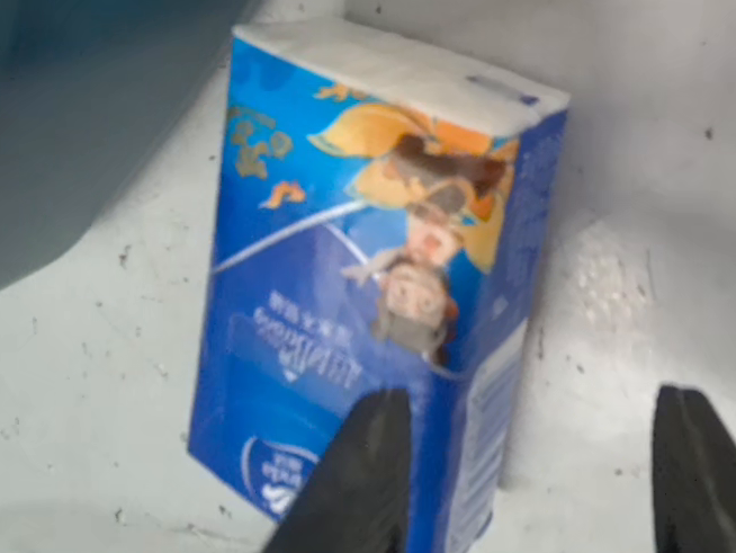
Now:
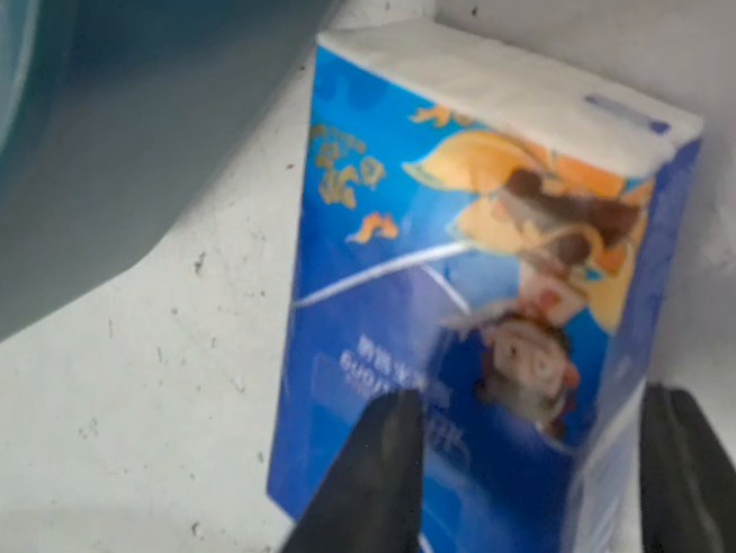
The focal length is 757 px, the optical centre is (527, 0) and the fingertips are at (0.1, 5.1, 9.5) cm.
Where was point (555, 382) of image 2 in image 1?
[438, 315]
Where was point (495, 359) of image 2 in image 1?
[388, 300]
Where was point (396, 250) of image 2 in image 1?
[303, 212]
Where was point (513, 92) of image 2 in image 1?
[405, 73]
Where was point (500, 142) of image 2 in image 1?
[390, 112]
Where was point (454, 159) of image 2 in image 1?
[351, 128]
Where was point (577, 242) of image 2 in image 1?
[454, 193]
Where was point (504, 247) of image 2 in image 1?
[394, 201]
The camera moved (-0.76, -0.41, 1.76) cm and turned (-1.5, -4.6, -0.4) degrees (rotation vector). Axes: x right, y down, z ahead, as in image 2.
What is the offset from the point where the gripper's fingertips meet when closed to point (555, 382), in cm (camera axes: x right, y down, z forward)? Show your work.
Same point in image 1: (438, 315)
Lens distortion: small
Without the rotation = (438, 315) rotated by (1.5, 4.6, 0.4) degrees = (498, 290)
Parallax in y = 290 - 382 = -92 px
Pixels from centre = 290 - 0 = 290 px
Depth = (focal length · move down - pixels from centre · move ahead) / parallax = (757 · (-0.41) - 290 · 1.76) / (-92) = (-310.37 - 510.4) / (-92) = -820.77 / (-92) = 8.9 cm
Right of the camera ≈ 0.3 cm
Down from the camera ≈ 4.2 cm
From the fingertips = (right, down, depth) - fingertips = (0.3, 4.2, 8.9) - (0.1, 5.1, 9.5) = (0.2, -0.9, -0.6) cm
Between the fingers? maybe
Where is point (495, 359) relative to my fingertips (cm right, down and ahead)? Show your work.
Same point in image 1: (388, 300)
Lens distortion: small
Without the rotation = (388, 300) rotated by (1.5, 4.6, 0.4) degrees = (449, 273)
Parallax in y = 273 - 359 = -86 px
Pixels from centre = 273 - 0 = 273 px
Depth = (focal length · move down - pixels from centre · move ahead) / parallax = (757 · (-0.41) - 273 · 1.76) / (-86) = (-310.37 - 480.48) / (-86) = -790.85 / (-86) = 9.2 cm
Right of the camera ≈ -0.4 cm
Down from the camera ≈ 4.1 cm
From the fingertips = (right, down, depth) - fingertips = (-0.4, 4.1, 9.2) - (0.1, 5.1, 9.5) = (-0.5, -1.0, -0.3) cm
Between the fingers? maybe
